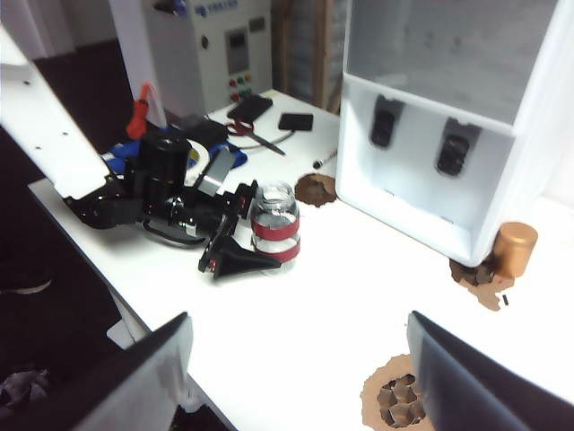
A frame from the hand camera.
> The spot at column 273, row 224 closer than 27cm to the fingertips?
No
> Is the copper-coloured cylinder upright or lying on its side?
Upright
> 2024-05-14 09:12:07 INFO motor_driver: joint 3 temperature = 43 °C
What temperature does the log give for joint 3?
The log gives a temperature of 43 °C for joint 3.
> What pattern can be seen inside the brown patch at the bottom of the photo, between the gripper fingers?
It has a honeycomb-like pattern of open cells.
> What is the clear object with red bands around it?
It is a clear glass or plastic jar.
